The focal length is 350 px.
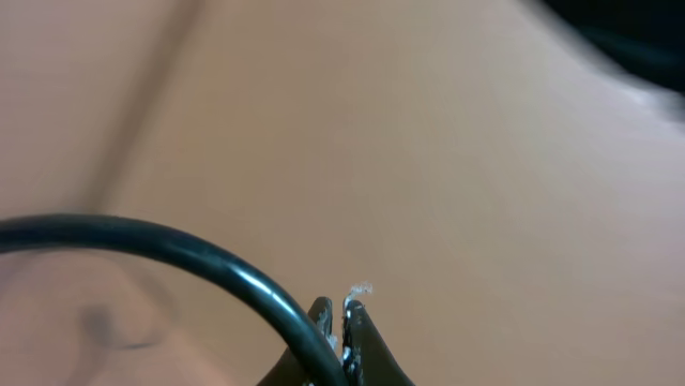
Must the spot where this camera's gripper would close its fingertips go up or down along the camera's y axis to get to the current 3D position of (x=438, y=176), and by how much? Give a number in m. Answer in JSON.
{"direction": "up", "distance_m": 0.056}

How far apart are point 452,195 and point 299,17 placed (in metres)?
0.329

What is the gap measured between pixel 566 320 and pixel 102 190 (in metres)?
0.837

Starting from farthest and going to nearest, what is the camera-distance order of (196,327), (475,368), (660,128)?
(196,327) > (475,368) > (660,128)

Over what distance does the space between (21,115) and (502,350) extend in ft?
2.428

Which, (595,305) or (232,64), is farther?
(232,64)

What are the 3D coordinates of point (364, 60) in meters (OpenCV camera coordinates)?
(0.028, -0.179, 0.467)

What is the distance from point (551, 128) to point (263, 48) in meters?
0.409

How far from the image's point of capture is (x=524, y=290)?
43.0 centimetres

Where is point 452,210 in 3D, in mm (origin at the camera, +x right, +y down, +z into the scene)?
(141, 22, 452)

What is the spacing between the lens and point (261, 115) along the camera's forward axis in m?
0.543

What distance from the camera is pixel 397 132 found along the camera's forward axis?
0.464 meters

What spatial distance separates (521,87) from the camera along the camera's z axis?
0.405 metres

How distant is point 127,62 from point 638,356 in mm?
812

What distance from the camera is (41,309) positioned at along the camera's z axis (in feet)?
1.798

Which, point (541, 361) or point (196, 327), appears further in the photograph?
point (196, 327)

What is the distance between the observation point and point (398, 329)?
0.511 meters

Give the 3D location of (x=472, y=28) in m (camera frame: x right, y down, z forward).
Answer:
(0.154, -0.197, 0.412)

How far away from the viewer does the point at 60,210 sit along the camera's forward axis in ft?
2.192

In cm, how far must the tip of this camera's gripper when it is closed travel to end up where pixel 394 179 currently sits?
39.0

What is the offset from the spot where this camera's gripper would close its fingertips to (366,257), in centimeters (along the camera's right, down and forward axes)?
(3.5, 6.0, 41.4)

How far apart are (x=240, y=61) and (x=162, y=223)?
0.346 metres

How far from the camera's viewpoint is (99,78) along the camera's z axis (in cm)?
54.3

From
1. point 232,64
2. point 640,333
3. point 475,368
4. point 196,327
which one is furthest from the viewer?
point 196,327

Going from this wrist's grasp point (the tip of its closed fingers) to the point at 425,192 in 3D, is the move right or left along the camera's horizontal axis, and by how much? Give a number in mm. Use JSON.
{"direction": "right", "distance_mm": 110}

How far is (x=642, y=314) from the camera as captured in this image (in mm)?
382
